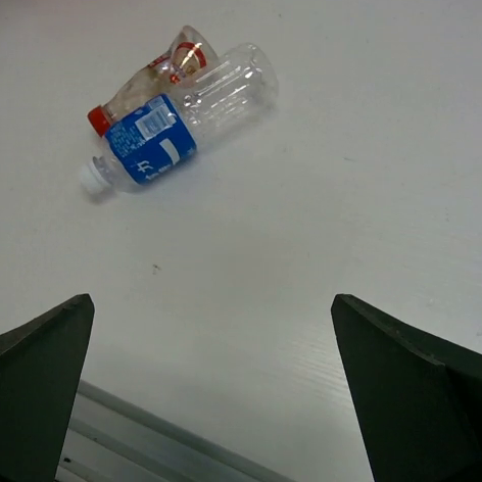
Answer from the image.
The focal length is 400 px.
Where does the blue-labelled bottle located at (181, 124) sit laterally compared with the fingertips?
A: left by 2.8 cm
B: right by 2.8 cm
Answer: A: left by 2.8 cm
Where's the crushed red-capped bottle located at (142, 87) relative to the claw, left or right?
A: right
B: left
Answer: B: left
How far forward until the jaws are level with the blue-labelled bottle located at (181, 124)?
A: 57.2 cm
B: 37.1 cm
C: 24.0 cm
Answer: C: 24.0 cm
